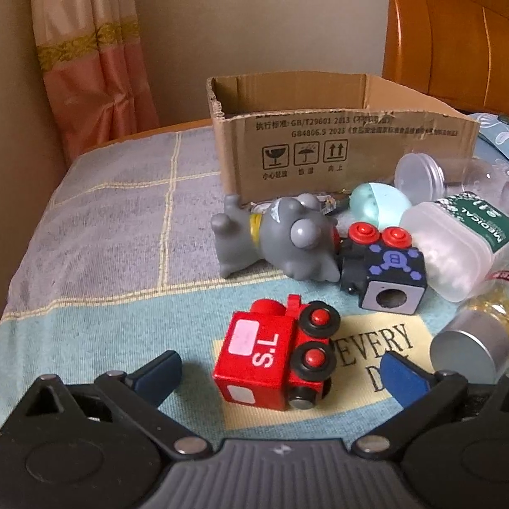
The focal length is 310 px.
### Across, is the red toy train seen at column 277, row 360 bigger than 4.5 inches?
no

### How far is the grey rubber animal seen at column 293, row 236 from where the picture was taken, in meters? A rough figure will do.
Maybe 0.16 meters.

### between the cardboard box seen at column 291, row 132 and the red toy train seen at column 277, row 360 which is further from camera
The cardboard box, I'd say.

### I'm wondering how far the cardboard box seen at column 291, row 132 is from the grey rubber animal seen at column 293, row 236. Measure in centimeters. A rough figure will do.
About 9 centimeters, straight-line.

